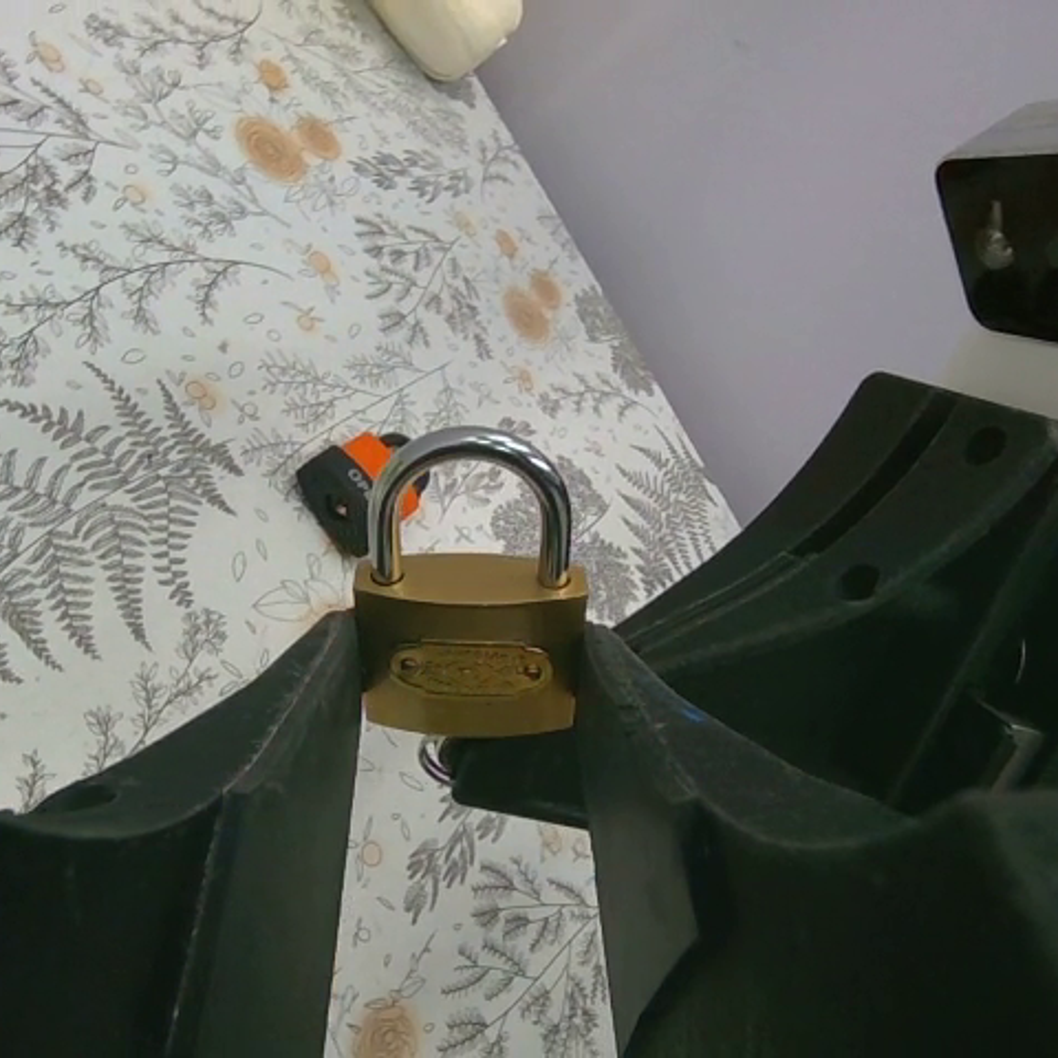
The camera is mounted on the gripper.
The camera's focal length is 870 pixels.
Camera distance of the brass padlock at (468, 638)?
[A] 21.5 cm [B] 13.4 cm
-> [B]
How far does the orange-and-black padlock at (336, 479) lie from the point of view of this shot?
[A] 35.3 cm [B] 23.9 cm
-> [A]
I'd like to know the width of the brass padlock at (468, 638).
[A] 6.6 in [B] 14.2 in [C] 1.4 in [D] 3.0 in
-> [C]
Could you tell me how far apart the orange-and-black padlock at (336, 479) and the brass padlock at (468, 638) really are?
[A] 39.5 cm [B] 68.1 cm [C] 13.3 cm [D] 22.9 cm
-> [D]
